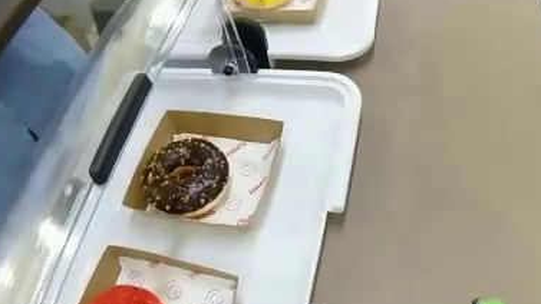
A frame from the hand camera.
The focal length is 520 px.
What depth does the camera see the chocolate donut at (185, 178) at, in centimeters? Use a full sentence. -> Relative to the camera, the chocolate donut at (185, 178) sits at a depth of 52.9 cm.
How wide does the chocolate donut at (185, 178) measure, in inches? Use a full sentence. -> Measured across, the chocolate donut at (185, 178) comes to 3.6 in.
